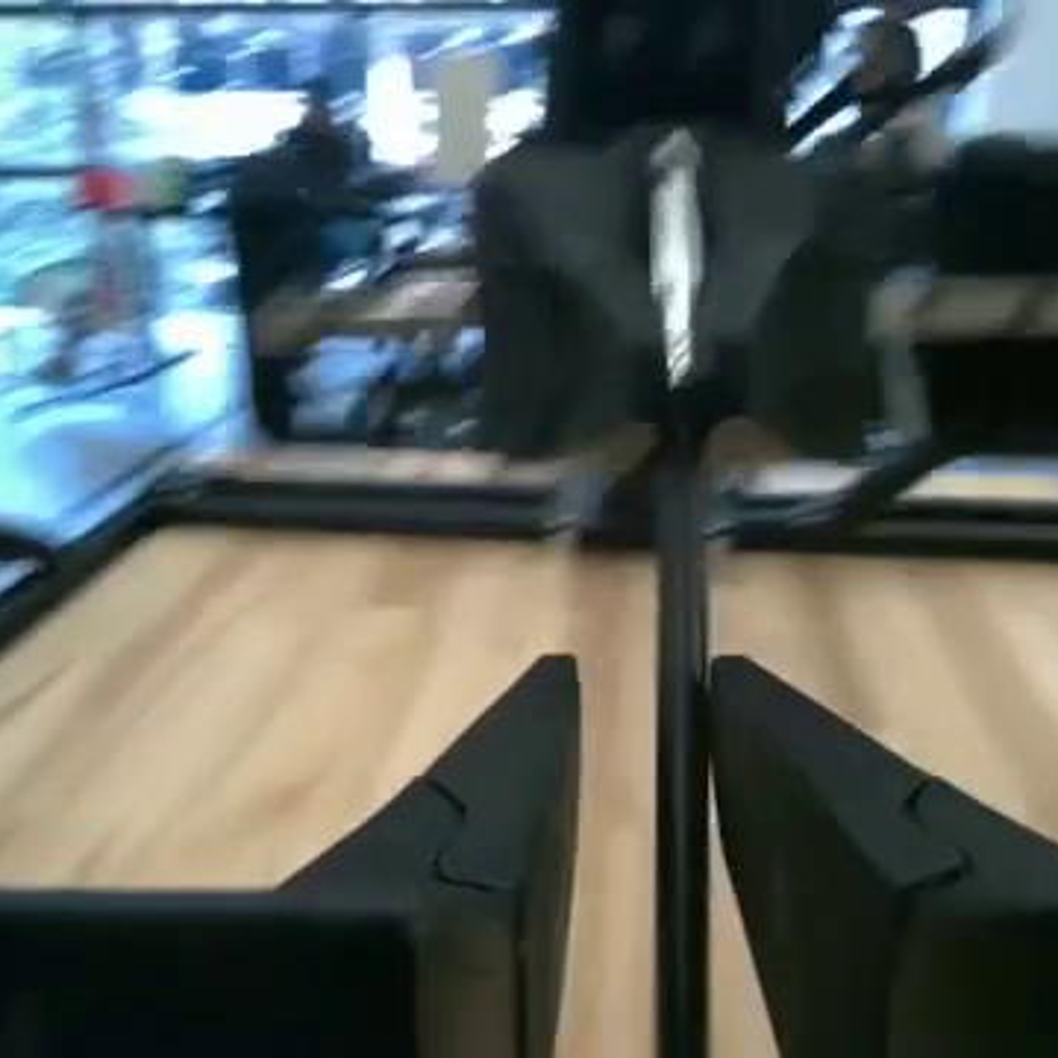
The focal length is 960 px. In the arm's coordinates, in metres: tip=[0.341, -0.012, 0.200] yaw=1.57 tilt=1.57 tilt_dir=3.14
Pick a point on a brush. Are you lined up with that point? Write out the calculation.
Brush: pixel (677, 530)
Spot straight below the gripper: below the image
Gap right in the image ≈ 0.005 m
Gap up in the image ≈ 0.017 m
Image right, in the arm's axes = (cos(yaw), sin(yaw)) = (cos(1.57), sin(1.57)) = (0.001, 1.000)
Image up, in the arm's axes = (-sin(yaw), cos(yaw)) = (-1.000, 0.001)
Move = gap right × image right + gap up × image up = 0.005 × (0.001, 1.000) + 0.017 × (-1.000, 0.001) = (-0.017, 0.005) m
New position = tip + move = (0.341, -0.012) + (-0.017, 0.005) = (0.324, -0.007) m
Distance to move = √((-0.017)² + 0.005²) = 0.018 m
Lined up (within 0.02 m)? 0.018 < 0.02, so yes
